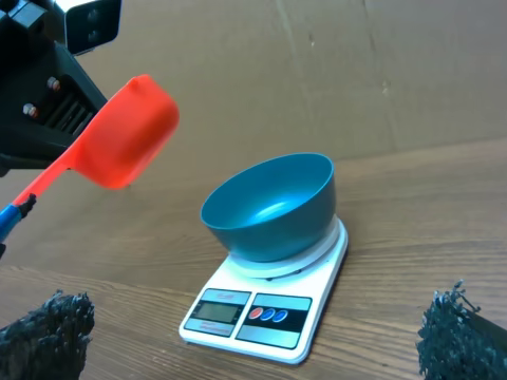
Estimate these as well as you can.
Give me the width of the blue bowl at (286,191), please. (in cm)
13.5 centimeters

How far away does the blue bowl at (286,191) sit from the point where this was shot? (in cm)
48.0 centimeters

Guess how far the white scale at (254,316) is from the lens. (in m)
0.345 meters

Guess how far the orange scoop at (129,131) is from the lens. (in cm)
16.3 centimeters

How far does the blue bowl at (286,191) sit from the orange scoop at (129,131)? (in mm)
334 millimeters

